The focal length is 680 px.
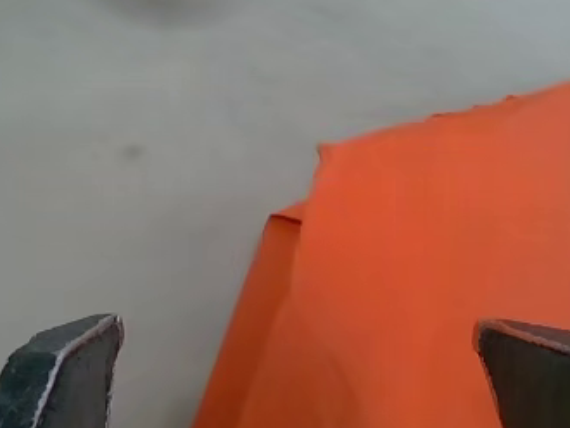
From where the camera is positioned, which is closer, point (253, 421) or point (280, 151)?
point (253, 421)

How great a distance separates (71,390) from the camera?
0.075m

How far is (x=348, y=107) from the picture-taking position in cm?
16.9

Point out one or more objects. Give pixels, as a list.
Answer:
- plane (398, 416)

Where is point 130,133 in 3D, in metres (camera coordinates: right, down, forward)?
(-0.037, -0.019, 0.162)

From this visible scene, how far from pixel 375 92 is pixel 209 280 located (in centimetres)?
6.7

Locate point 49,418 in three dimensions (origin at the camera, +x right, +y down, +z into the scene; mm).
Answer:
(-24, 21, 67)

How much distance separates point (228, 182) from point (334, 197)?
2.4 cm

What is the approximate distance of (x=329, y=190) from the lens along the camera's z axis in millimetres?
156

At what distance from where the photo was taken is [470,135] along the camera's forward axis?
0.548 feet

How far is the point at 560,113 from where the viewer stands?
0.563 ft

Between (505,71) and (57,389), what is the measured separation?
14.6 centimetres

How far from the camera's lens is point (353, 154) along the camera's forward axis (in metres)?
0.162

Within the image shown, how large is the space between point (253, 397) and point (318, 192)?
5.1 cm

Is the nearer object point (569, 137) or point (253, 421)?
point (253, 421)

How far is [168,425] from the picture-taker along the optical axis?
119 mm

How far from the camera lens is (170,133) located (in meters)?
0.163

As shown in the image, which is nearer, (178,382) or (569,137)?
(178,382)
